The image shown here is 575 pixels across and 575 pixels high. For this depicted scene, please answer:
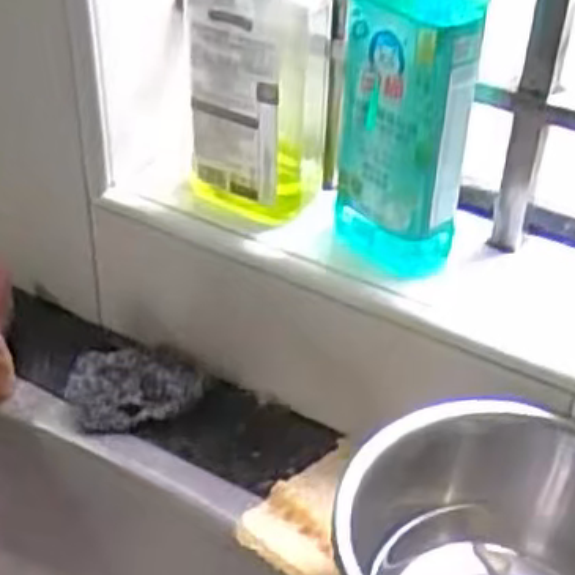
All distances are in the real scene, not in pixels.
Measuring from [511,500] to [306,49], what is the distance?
0.945 feet

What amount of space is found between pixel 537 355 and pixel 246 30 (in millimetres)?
237

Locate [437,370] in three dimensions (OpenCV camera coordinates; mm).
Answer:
(85, 48, 574)

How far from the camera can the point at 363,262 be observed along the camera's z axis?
607 millimetres

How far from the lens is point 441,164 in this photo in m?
0.559

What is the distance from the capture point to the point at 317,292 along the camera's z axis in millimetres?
601

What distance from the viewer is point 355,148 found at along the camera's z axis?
0.583m

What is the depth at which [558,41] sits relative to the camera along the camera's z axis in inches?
21.87

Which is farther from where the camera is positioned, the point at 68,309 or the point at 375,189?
the point at 68,309

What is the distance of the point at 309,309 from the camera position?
0.609 meters

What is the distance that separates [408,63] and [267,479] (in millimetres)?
246

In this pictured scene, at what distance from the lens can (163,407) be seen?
0.631 m

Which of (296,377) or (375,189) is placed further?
(296,377)

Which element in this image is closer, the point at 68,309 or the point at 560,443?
the point at 560,443

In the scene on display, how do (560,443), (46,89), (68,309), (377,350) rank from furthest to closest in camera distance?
(68,309)
(46,89)
(377,350)
(560,443)

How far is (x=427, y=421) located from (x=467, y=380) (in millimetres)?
42

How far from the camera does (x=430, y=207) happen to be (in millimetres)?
570

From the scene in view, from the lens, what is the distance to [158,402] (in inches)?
25.08

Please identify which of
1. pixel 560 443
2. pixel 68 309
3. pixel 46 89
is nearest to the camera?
pixel 560 443

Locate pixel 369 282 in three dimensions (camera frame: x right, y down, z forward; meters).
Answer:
(0.048, -0.002, 0.594)

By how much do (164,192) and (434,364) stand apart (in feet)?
0.672

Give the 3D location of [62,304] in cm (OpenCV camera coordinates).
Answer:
(-16.1, 1.3, 73.7)

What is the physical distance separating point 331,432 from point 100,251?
0.658ft
